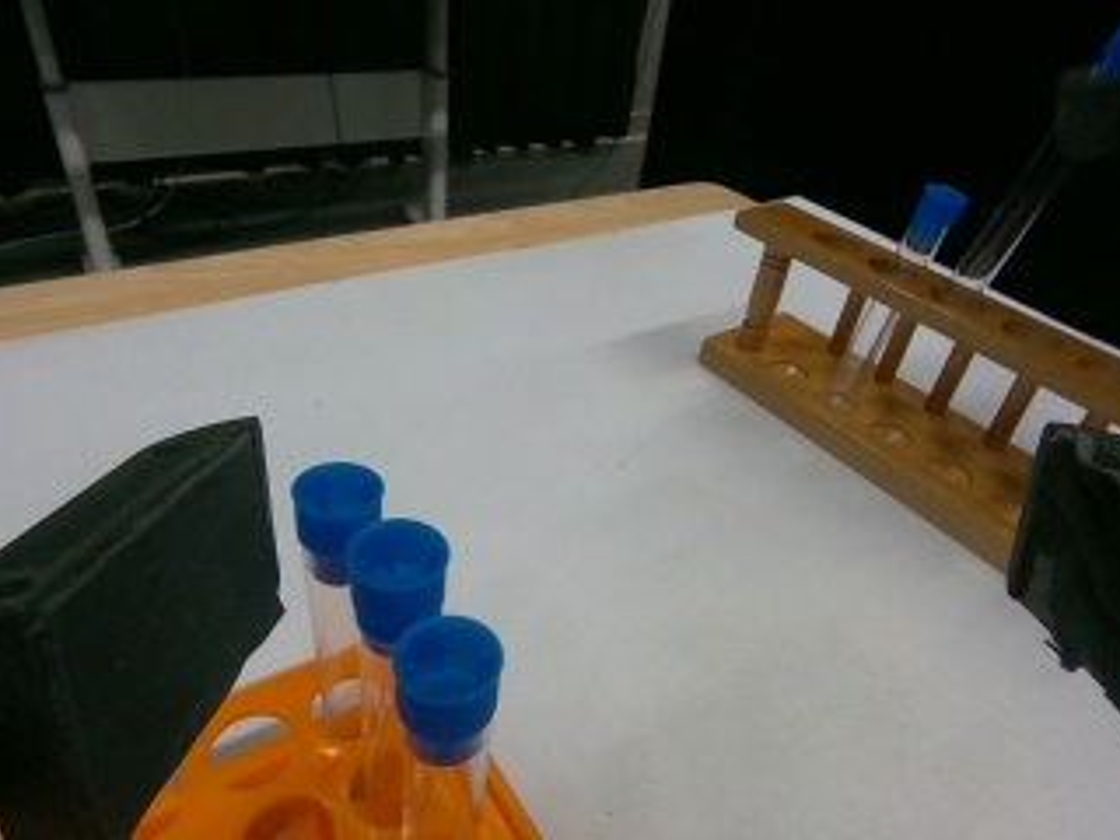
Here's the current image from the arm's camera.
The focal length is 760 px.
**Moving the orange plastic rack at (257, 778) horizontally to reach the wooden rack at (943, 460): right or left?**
right

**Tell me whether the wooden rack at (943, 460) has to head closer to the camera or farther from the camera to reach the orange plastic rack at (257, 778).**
closer

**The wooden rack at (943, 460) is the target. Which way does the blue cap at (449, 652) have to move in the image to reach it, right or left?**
right

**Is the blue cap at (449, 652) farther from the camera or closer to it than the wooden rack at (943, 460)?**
closer

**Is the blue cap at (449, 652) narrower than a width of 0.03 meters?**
Yes.

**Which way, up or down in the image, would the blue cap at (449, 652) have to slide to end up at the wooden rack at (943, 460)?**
up

